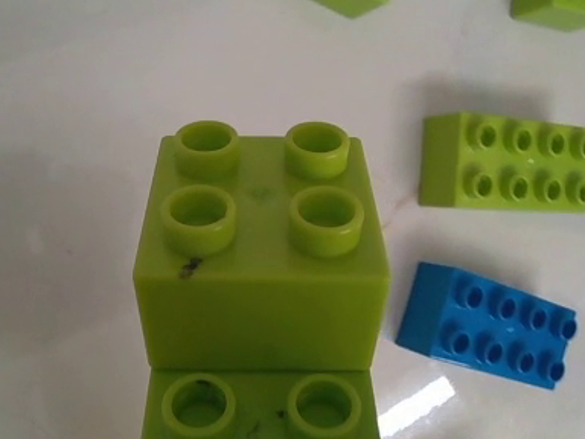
deeper of the surface at (457, 256) and the surface at (366, 400) = the surface at (457, 256)
the surface at (230, 252) depth value = 2.9 inches
the surface at (457, 256) distance from the surface at (523, 304) = 1.1 inches
closer: the surface at (255, 25) or the surface at (9, 310) = the surface at (9, 310)
camera-nearest of the surface at (523, 304) and the surface at (57, 66) = the surface at (57, 66)
